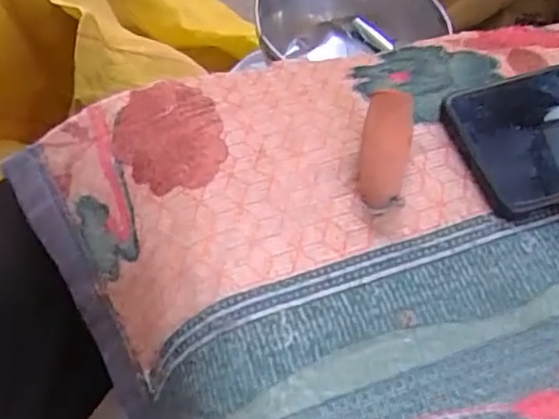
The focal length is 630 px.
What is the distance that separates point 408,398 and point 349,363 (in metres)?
0.028

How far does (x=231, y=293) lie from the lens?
0.290 meters

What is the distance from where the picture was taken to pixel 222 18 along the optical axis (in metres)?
0.840

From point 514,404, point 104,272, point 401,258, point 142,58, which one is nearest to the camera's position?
point 514,404

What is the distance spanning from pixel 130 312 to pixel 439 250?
159mm

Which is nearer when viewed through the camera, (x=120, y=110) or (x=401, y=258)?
(x=401, y=258)

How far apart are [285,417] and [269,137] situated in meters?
0.141

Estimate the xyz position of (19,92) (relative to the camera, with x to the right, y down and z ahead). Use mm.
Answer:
(-300, -135, 721)

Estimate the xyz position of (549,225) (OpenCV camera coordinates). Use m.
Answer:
(0.131, 0.007, 0.310)

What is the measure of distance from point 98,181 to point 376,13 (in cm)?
25.7

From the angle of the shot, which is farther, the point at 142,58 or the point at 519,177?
the point at 142,58

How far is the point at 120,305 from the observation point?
33.8cm

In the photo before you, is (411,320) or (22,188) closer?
(411,320)

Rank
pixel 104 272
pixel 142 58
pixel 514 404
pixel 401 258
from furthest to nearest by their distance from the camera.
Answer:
pixel 142 58 → pixel 104 272 → pixel 401 258 → pixel 514 404

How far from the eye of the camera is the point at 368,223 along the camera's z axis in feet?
1.020

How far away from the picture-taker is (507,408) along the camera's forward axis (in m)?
0.272

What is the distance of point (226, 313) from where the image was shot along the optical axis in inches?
11.27

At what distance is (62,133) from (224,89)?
99mm

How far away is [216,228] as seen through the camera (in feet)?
1.011

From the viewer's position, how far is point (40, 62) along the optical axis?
715 millimetres

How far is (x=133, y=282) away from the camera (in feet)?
1.085

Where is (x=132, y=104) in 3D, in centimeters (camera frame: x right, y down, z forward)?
(-8.7, -6.2, 36.9)

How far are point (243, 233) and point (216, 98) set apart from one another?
0.096 m
